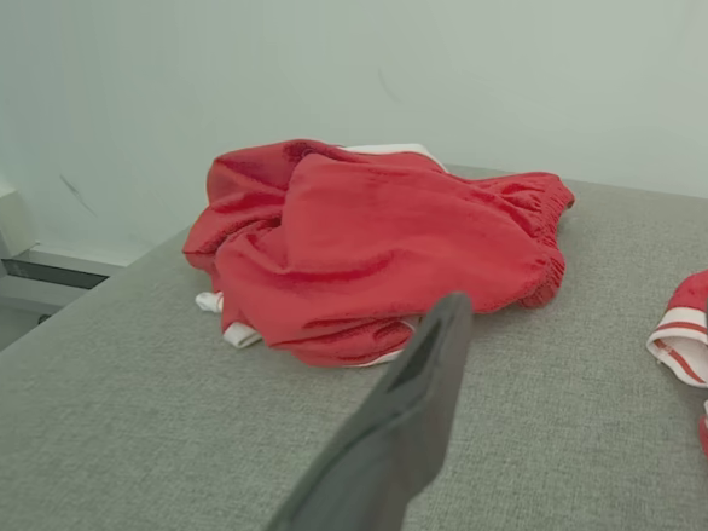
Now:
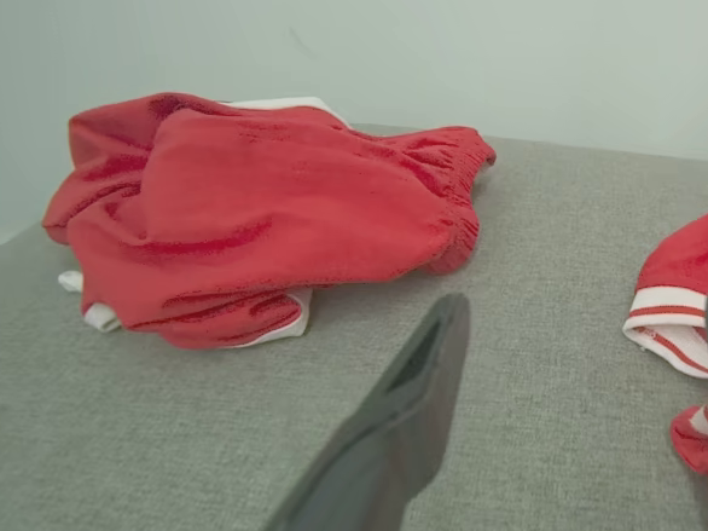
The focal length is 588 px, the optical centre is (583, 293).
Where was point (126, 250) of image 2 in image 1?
[269, 278]
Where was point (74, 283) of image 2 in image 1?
[209, 304]
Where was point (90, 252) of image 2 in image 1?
[234, 277]
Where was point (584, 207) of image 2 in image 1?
[656, 250]
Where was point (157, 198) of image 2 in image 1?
[297, 233]
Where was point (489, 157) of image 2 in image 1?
[570, 201]
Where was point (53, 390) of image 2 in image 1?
[197, 397]
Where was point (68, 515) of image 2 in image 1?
[218, 508]
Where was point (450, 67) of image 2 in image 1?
[522, 112]
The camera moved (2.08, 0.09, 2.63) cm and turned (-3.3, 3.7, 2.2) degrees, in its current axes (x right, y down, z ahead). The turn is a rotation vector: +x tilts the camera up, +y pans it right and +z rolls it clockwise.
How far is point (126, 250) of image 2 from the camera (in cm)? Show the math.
Match in image 1: (269, 278)
Lens distortion: too large to triangulate
Depth by eye ≈ 22.3 cm
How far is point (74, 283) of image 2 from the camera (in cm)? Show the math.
Match in image 1: (209, 304)
Lens distortion: too large to triangulate
Depth by eye ≈ 26.0 cm
